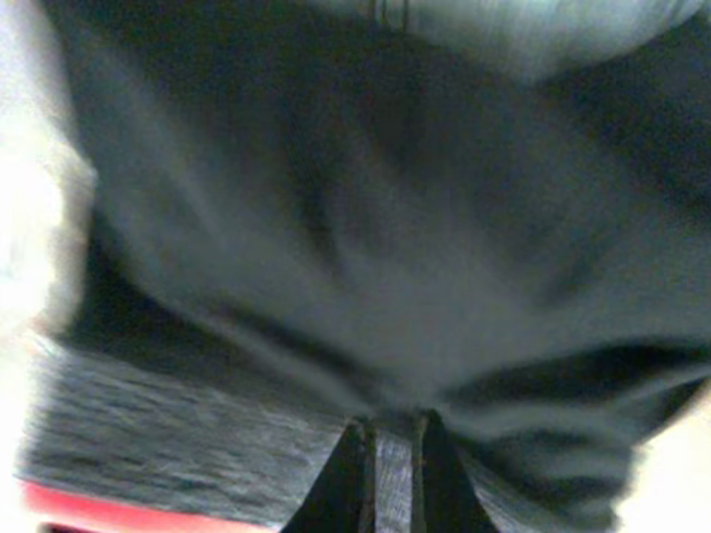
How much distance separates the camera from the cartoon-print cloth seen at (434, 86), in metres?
I can't spot any cartoon-print cloth.
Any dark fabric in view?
yes
